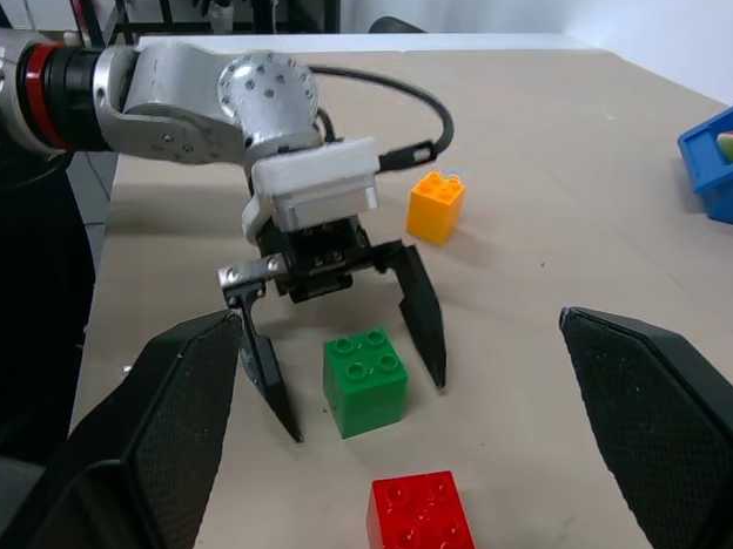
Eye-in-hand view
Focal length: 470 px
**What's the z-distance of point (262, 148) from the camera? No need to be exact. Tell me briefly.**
From where the picture was taken, point (262, 148) is about 23 centimetres away.

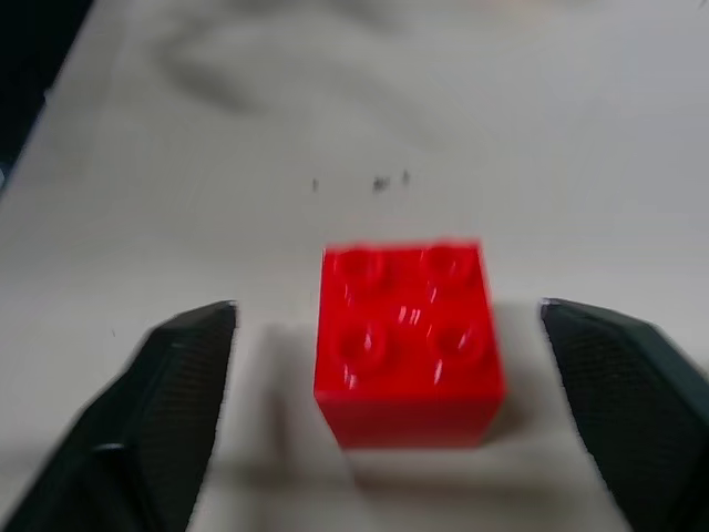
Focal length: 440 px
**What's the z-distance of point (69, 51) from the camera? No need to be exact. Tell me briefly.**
From where the picture was taken, point (69, 51) is about 21 centimetres away.

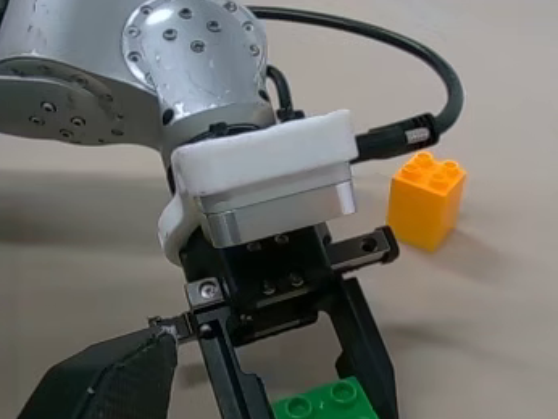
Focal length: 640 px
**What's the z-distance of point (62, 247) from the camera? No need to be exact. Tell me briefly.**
From where the picture was taken, point (62, 247) is about 33 centimetres away.

